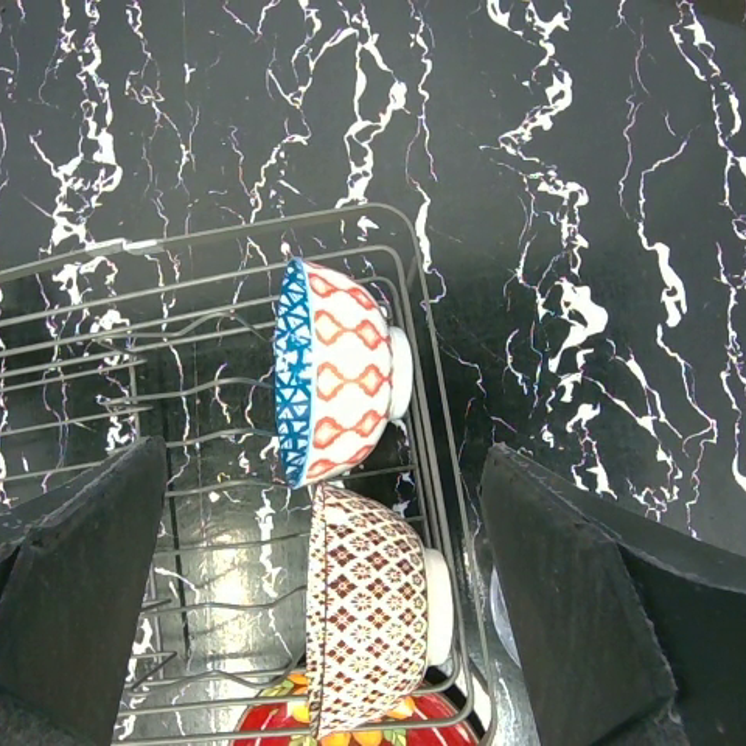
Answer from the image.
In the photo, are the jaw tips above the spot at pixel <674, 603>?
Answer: Yes.
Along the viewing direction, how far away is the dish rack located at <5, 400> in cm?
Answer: Around 44.0 cm.
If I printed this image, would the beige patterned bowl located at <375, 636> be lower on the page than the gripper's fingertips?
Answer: Yes.
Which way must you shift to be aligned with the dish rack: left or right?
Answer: Left, that's it.
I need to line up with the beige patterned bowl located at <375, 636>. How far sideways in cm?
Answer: Approximately 2.2 cm right.
